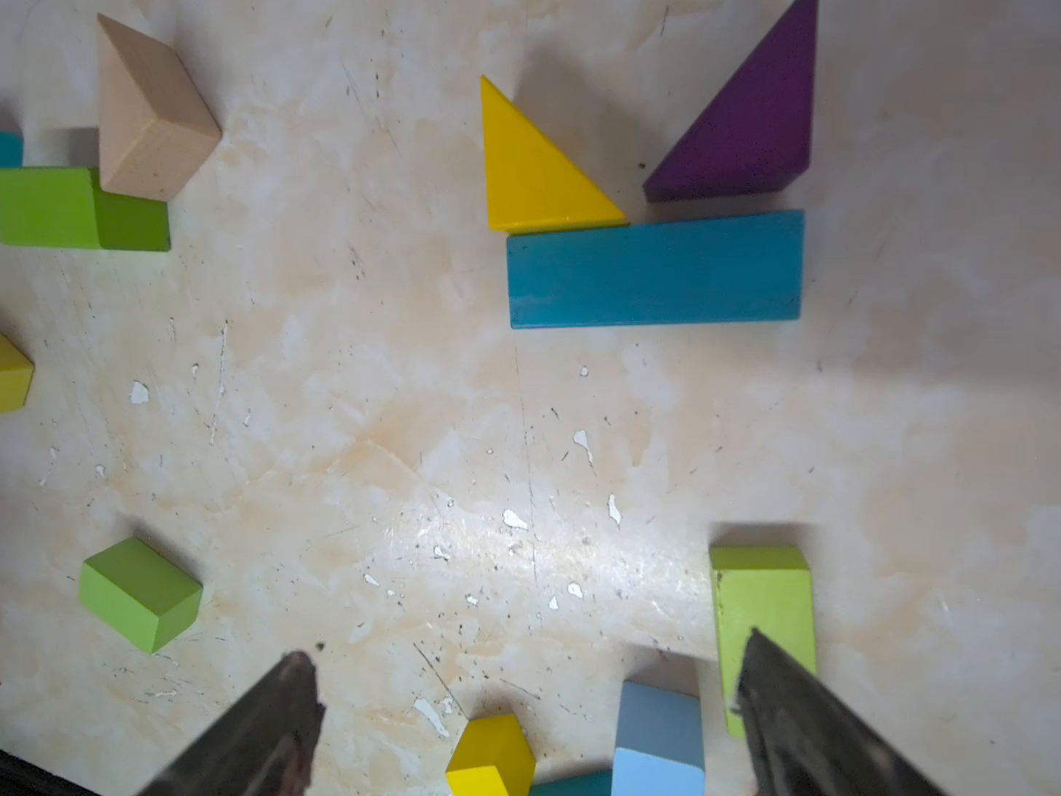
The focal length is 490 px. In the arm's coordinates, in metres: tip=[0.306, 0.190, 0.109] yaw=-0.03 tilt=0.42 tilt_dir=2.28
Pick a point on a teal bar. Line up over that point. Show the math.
Teal bar: pixel (653, 272)
Spot straight below the gripper: (609, 503)
Error right in the picture: about 0.014 m
Error up in the picture: about 0.077 m
Picture right, in the arm's axes = (cos(yaw), sin(yaw)) = (cos(-0.03), sin(-0.03)) = (1.000, -0.030)
Picture up, in the arm's axes = (-sin(yaw), cos(yaw)) = (0.030, 1.000)
Move = error right * picture right + error up * picture up = 0.014 * (1.000, -0.030) + 0.077 * (0.030, 1.000) = (0.016, 0.077) m
New position = tip + move = (0.306, 0.190) + (0.016, 0.077) = (0.322, 0.267) m
Distance to move = sqrt(0.016^2 + 0.077^2) = 0.079 m
Lined up before moving (within 0.02 m)? 0.079 >= 0.02, so no
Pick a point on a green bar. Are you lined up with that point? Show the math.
Green bar: pixel (762, 603)
Spot straight below the gripper: (609, 503)
Error right in the picture: about 0.054 m
Error up in the picture: about -0.022 m
Picture right, in the arm's axes = (cos(yaw), sin(yaw)) = (cos(-0.03), sin(-0.03)) = (1.000, -0.030)
Picture up, in the arm's axes = (-sin(yaw), cos(yaw)) = (0.030, 1.000)
Move = error right * picture right + error up * picture up = 0.054 * (1.000, -0.030) + (-0.022) * (0.030, 1.000) = (0.053, -0.024) m
New position = tip + move = (0.306, 0.190) + (0.053, -0.024) = (0.359, 0.166) m
Distance to move = sqrt(0.053^2 + (-0.024)^2) = 0.058 m
Lined up (within 0.02 m)? 0.058 >= 0.02, so no
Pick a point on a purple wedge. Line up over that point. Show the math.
Purple wedge: pixel (748, 126)
Spot straight below the gripper: (609, 503)
Error right in the picture: about 0.038 m
Error up in the picture: about 0.111 m
Picture right, in the arm's axes = (cos(yaw), sin(yaw)) = (cos(-0.03), sin(-0.03)) = (1.000, -0.030)
Picture up, in the arm's axes = (-sin(yaw), cos(yaw)) = (0.030, 1.000)
Move = error right * picture right + error up * picture up = 0.038 * (1.000, -0.030) + 0.111 * (0.030, 1.000) = (0.041, 0.110) m
New position = tip + move = (0.306, 0.190) + (0.041, 0.110) = (0.347, 0.300) m
Distance to move = sqrt(0.041^2 + 0.110^2) = 0.117 m
Lined up before moving (within 0.02 m)? 0.117 >= 0.02, so no
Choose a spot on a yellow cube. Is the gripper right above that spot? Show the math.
Yellow cube: pixel (491, 769)
Spot straight below the gripper: (609, 503)
Error right in the picture: about -0.040 m
Error up in the picture: about -0.100 m
Picture right, in the arm's axes = (cos(yaw), sin(yaw)) = (cos(-0.03), sin(-0.03)) = (1.000, -0.030)
Picture up, in the arm's axes = (-sin(yaw), cos(yaw)) = (0.030, 1.000)
Move = error right * picture right + error up * picture up = -0.040 * (1.000, -0.030) + (-0.100) * (0.030, 1.000) = (-0.043, -0.099) m
New position = tip + move = (0.306, 0.190) + (-0.043, -0.099) = (0.263, 0.091) m
Distance to move = sqrt((-0.043)^2 + (-0.099)^2) = 0.108 m
Lined up (within 0.02 m)? 0.108 >= 0.02, so no
